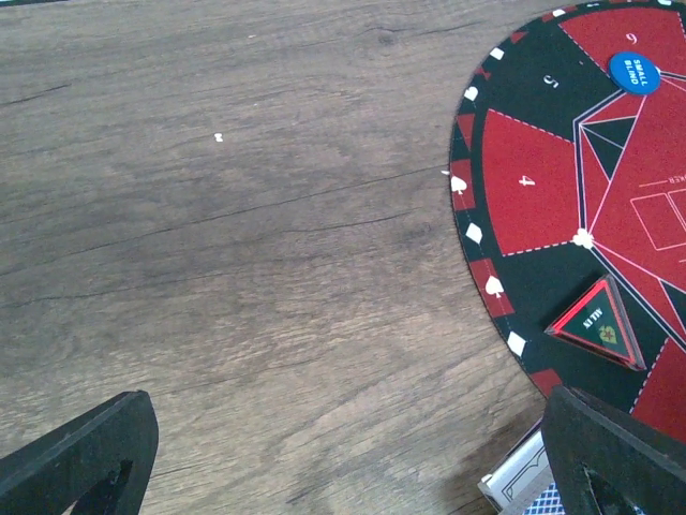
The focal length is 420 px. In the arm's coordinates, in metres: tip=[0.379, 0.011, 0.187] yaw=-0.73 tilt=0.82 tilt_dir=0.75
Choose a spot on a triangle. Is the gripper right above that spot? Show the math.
Triangle: pixel (596, 326)
Where the gripper would land: (321, 424)
Gap right in the image ≈ 0.192 m
Gap up in the image ≈ 0.062 m
Image right, in the arm's axes = (cos(yaw), sin(yaw)) = (cos(-0.73), sin(-0.73)) = (0.745, -0.667)
Image up, in the arm's axes = (-sin(yaw), cos(yaw)) = (0.667, 0.745)
Move = gap right × image right + gap up × image up = 0.192 × (0.745, -0.667) + 0.062 × (0.667, 0.745) = (0.184, -0.082) m
Goal = tip + move = (0.379, 0.011) + (0.184, -0.082) = (0.563, -0.071) m
Distance to move = √(0.184² + (-0.082)²) = 0.201 m
Lined up (within 0.02 m)? 0.201 ≥ 0.02, so no
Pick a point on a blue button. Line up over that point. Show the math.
Blue button: pixel (635, 74)
Where the gripper would land: (321, 424)
Gap right in the image ≈ 0.287 m
Gap up in the image ≈ 0.301 m
Image right, in the arm's axes = (cos(yaw), sin(yaw)) = (cos(-0.73), sin(-0.73)) = (0.745, -0.667)
Image up, in the arm's axes = (-sin(yaw), cos(yaw)) = (0.667, 0.745)
Move = gap right × image right + gap up × image up = 0.287 × (0.745, -0.667) + 0.301 × (0.667, 0.745) = (0.415, 0.033) m
Goal = tip + move = (0.379, 0.011) + (0.415, 0.033) = (0.794, 0.044) m
Distance to move = √(0.415² + 0.033²) = 0.416 m
Already lined up (within 0.02 m)? 0.416 ≥ 0.02, so no
